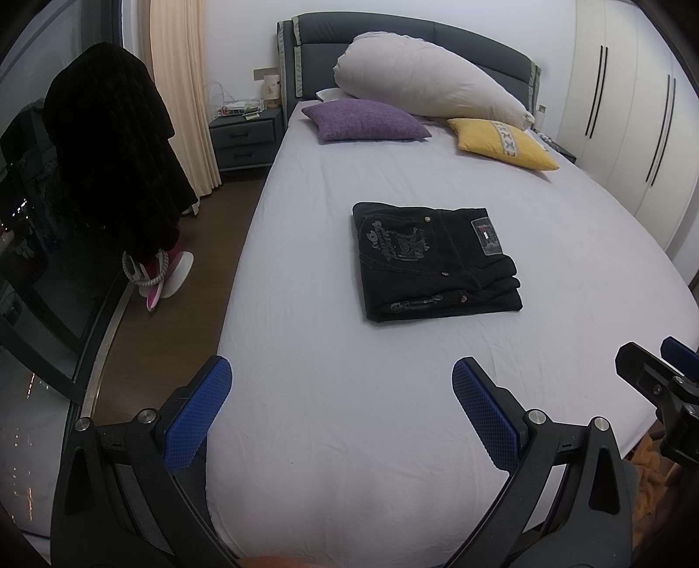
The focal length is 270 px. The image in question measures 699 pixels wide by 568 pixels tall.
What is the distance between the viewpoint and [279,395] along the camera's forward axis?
0.261m

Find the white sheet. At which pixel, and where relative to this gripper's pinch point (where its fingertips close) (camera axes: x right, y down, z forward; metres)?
(393,414), offset (0.048, 0.095, 0.119)

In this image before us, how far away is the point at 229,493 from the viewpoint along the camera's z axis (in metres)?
0.184

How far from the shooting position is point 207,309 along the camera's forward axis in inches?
44.70

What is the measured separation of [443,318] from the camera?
1.080 ft

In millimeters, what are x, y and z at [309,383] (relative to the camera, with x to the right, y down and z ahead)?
(-38, 103, 271)

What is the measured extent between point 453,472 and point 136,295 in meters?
1.602

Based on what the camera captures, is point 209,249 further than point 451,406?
Yes

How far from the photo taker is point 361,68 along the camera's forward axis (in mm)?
980

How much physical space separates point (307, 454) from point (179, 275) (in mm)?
1335

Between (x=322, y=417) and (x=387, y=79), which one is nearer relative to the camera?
(x=322, y=417)

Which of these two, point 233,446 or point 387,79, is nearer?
point 233,446

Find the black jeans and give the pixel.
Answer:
[437, 259]

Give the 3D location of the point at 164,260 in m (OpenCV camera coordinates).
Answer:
(-0.905, -0.130, 1.125)

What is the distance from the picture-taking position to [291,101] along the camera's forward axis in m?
1.540

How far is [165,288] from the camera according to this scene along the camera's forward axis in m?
1.175

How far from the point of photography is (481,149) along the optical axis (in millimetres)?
749

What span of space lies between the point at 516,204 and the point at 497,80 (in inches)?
58.36

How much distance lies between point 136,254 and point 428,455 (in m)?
1.319
